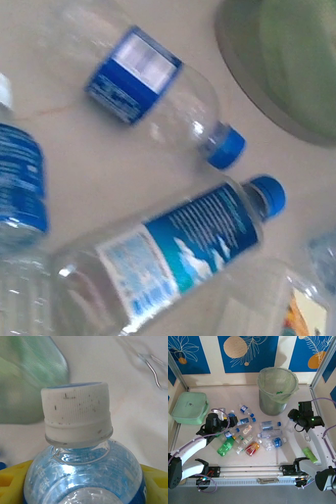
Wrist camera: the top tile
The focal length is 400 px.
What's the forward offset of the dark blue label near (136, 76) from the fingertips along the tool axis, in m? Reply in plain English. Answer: The fingertips would draw level with the dark blue label near (136, 76) after a forward move of 0.172 metres.
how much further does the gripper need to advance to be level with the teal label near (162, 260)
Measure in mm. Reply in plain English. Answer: Moving straight along its axis, the tool tip reaches the level of the teal label near (162, 260) after 83 millimetres.
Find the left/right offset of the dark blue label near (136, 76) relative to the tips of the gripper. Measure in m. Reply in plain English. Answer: The sideways correction needed to align the end effector with the dark blue label near (136, 76) is 0.031 metres to the left.
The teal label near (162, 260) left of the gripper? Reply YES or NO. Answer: YES
